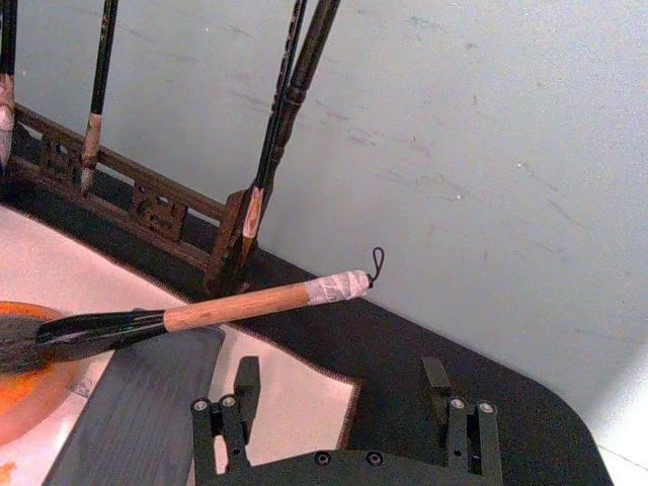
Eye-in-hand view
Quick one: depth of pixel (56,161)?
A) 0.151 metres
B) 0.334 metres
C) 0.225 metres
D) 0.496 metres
B) 0.334 metres
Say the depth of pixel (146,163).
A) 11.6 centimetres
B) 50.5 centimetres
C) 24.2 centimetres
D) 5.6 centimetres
B) 50.5 centimetres
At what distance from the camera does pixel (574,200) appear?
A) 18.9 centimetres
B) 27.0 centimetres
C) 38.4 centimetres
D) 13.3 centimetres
C) 38.4 centimetres
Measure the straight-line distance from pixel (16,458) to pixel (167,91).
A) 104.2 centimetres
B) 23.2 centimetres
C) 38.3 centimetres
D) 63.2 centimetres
C) 38.3 centimetres
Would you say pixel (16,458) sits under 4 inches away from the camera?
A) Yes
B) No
B) No
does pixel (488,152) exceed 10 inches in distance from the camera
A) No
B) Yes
B) Yes
